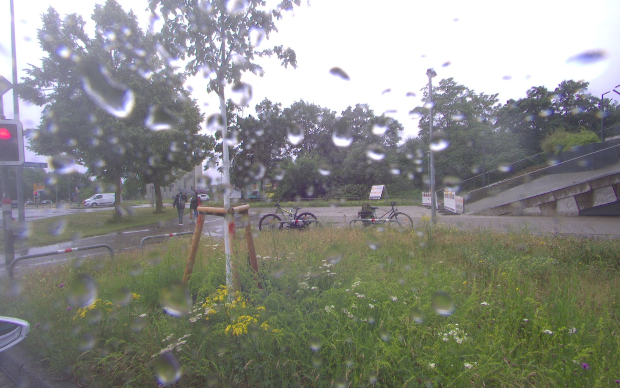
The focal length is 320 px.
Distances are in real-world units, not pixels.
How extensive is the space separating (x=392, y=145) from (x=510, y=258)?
4223 cm

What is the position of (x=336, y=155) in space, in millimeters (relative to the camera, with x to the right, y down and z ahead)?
(3957, -6511, 47768)

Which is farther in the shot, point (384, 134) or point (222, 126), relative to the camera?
point (384, 134)

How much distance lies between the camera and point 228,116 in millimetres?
3335

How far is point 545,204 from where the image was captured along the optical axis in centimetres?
1342

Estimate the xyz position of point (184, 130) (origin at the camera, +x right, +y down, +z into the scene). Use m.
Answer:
(-9.91, -5.29, 25.03)

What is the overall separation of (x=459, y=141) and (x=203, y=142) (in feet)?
101

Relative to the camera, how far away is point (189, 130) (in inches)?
997

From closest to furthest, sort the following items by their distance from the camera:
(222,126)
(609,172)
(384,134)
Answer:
(222,126), (609,172), (384,134)

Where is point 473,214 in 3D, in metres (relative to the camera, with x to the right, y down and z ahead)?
(7.73, 0.64, 14.98)

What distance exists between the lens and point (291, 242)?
7.14 metres

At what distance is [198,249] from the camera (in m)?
6.68

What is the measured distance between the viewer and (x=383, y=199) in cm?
3668

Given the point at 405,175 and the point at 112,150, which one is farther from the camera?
the point at 405,175

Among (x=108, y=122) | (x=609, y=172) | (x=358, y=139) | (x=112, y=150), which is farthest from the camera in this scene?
(x=358, y=139)

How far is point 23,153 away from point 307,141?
2364 inches

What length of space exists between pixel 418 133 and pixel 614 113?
20650mm

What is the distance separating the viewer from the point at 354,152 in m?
43.4

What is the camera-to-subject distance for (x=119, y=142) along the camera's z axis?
50.9 ft

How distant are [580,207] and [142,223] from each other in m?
19.4

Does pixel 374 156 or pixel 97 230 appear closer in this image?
pixel 97 230

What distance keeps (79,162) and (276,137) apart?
3315cm

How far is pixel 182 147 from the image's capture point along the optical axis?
25.6m
